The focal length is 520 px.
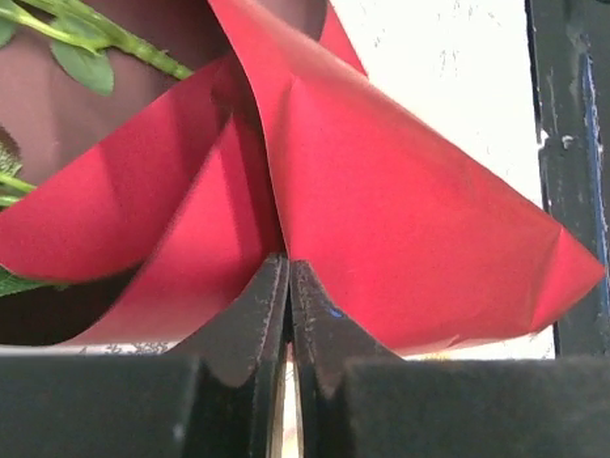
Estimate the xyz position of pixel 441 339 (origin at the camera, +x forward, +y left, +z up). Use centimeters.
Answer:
(21.9, -5.7, -4.6)

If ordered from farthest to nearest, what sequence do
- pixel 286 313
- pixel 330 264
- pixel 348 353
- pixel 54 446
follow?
pixel 330 264 → pixel 286 313 → pixel 348 353 → pixel 54 446

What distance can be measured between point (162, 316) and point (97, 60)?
0.368 ft

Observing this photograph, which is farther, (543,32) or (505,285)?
(543,32)

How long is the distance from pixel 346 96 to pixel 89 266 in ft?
0.289

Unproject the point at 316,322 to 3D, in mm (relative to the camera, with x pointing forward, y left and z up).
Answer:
(95, -2, -17)

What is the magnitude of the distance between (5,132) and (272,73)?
109mm

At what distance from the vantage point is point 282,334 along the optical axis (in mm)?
94

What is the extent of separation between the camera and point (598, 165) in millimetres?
401

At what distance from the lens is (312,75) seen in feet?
0.455

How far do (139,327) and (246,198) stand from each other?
0.045 meters

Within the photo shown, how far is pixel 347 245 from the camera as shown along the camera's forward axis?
159 mm

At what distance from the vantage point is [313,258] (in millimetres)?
150

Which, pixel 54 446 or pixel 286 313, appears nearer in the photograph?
pixel 54 446

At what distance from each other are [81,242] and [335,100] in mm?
81

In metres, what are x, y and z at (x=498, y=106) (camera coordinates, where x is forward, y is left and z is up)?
(0.334, -0.126, 0.080)

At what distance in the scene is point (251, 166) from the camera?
5.36 inches

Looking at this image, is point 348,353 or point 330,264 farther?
point 330,264

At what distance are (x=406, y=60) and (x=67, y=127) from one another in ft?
0.611

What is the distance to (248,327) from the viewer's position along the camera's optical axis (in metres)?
0.091

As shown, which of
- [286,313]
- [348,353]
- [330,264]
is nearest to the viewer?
[348,353]

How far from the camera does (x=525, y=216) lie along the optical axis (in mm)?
240

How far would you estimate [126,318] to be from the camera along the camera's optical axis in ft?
0.434
